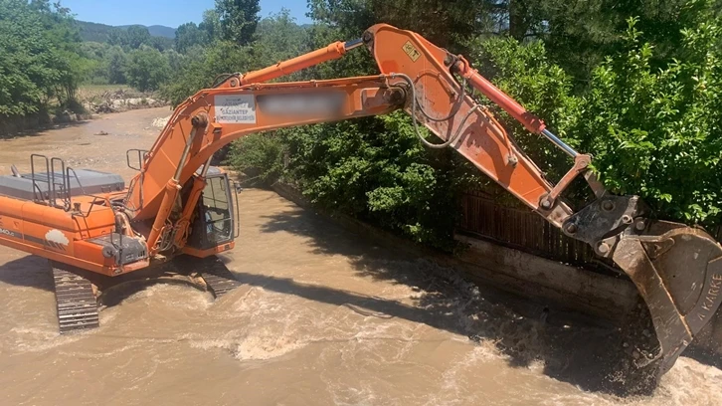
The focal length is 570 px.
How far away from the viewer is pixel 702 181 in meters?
6.02

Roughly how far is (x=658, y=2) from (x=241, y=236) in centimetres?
935

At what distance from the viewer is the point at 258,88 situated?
783 cm

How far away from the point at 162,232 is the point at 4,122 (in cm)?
2758

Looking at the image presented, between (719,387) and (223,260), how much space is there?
8436mm

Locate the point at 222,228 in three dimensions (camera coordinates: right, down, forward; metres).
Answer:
(-2.40, 0.44, 9.82)

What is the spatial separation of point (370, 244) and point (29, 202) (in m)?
6.51

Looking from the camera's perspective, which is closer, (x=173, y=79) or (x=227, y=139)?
(x=227, y=139)

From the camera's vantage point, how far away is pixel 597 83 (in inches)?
256

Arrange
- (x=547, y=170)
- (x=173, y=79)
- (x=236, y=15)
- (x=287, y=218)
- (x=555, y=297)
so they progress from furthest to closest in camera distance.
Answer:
1. (x=236, y=15)
2. (x=173, y=79)
3. (x=287, y=218)
4. (x=555, y=297)
5. (x=547, y=170)

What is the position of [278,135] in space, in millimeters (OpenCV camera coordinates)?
(-2310, -1890, 16016)

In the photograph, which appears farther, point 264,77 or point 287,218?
point 287,218

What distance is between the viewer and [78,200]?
365 inches

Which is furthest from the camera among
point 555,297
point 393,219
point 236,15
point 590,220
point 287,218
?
point 236,15

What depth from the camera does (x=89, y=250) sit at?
8.51 metres

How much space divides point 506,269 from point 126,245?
19.8ft

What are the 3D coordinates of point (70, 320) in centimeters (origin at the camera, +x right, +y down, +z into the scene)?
(-416, 168, 813)

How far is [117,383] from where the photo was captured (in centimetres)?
677

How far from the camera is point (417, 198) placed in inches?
384

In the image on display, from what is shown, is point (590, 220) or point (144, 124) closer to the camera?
point (590, 220)

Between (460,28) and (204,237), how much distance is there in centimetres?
594

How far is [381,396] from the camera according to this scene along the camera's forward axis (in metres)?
6.38

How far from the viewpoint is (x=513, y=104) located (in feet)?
20.9
